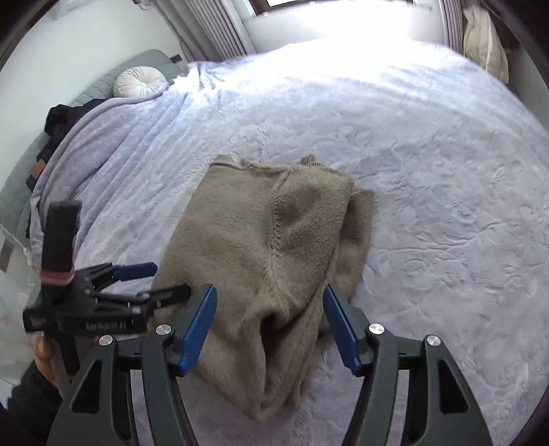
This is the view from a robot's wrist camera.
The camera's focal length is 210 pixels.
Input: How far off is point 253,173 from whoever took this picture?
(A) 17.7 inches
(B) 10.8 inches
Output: (B)
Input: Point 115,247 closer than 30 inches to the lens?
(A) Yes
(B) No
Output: (A)
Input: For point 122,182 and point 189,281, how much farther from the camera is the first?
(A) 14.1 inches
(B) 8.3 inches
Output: (A)
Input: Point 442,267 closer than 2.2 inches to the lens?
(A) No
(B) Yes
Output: (A)
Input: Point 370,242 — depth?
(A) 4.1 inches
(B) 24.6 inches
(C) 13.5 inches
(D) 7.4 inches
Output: (D)
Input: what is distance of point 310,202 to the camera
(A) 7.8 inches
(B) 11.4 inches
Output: (A)
